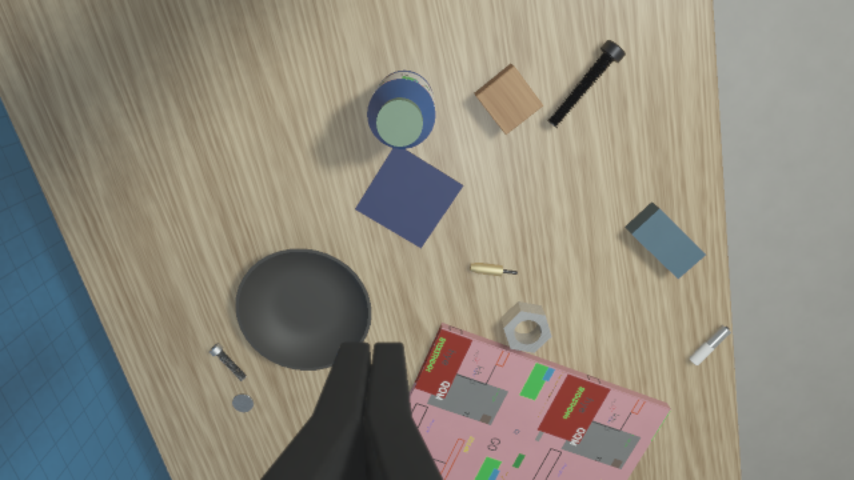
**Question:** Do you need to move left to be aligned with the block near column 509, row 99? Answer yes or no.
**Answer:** No

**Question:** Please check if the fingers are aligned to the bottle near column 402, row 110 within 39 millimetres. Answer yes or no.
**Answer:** Yes

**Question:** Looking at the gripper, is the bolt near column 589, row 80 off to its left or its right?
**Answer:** Right

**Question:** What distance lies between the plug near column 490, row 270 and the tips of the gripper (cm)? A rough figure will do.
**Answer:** 43 centimetres

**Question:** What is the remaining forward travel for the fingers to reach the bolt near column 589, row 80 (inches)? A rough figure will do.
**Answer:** 15 inches

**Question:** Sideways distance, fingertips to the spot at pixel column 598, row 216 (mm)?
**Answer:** 164 millimetres to the right

